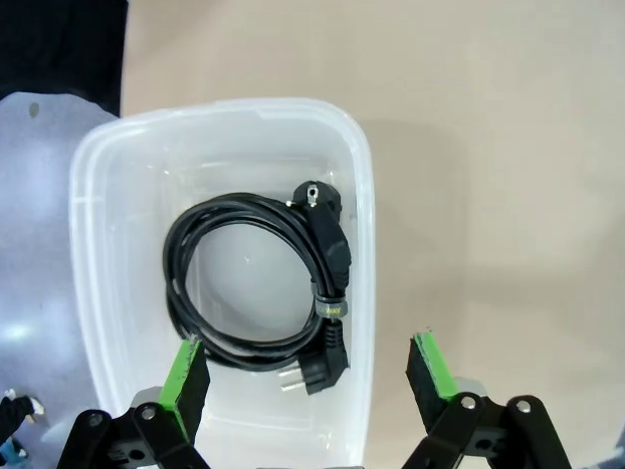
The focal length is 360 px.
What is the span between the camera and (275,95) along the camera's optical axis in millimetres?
307

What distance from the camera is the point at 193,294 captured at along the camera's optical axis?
0.33m

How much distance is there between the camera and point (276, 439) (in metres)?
0.34

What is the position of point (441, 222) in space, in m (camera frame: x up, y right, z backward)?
(0.011, 0.111, -0.301)

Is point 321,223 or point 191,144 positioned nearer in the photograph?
point 321,223

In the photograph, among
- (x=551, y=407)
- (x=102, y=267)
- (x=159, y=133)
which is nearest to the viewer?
(x=159, y=133)

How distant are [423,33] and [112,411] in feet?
1.41

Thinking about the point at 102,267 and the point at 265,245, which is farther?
the point at 265,245

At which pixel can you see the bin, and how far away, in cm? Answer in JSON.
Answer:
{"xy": [89, 246], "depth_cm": 24.1}

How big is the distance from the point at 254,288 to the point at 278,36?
0.764 feet

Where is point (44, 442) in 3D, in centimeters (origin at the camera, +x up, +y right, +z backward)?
(-131.3, -170.6, -158.1)

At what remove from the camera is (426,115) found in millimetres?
292

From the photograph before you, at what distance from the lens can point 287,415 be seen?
335 millimetres

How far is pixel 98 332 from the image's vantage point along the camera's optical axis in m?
0.25

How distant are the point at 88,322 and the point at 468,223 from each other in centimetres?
32.4

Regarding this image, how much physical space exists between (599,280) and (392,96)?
27.3 cm

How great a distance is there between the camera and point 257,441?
0.34 m

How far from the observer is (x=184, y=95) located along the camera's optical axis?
0.32 metres
